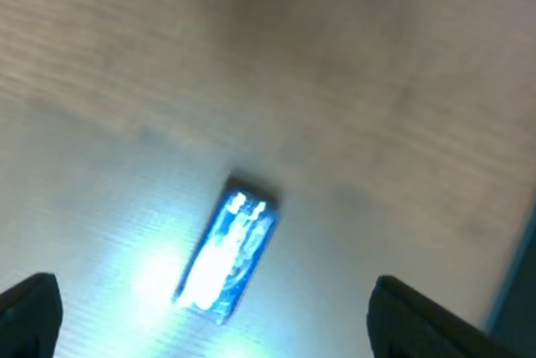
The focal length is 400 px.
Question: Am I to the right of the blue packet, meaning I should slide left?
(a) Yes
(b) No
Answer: b

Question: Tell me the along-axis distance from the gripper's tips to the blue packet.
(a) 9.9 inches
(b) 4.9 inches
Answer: b

